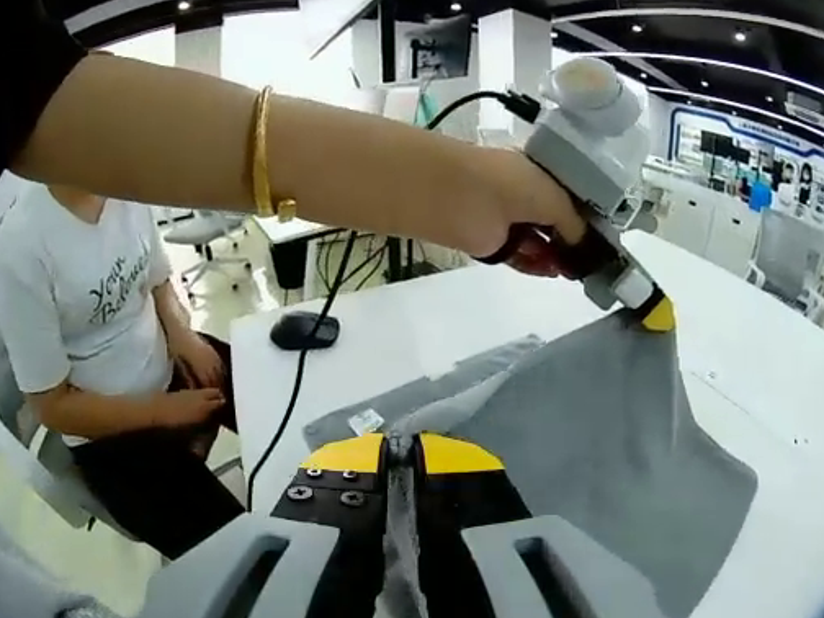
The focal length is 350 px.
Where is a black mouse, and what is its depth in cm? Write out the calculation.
Pixel: (290, 332)
Edge pixels: (272, 331), (339, 331)
Size in the image = 339 - 272 = 67 px
True size: about 9.5 cm
Distance from the camera = focal length * true size / size in the image = 350 * 9.5 / 67 = 49.6 cm
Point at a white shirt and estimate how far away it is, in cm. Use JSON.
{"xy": [102, 275], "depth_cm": 40.7}
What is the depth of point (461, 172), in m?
0.151
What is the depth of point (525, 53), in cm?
360.3
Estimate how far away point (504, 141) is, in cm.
325.6
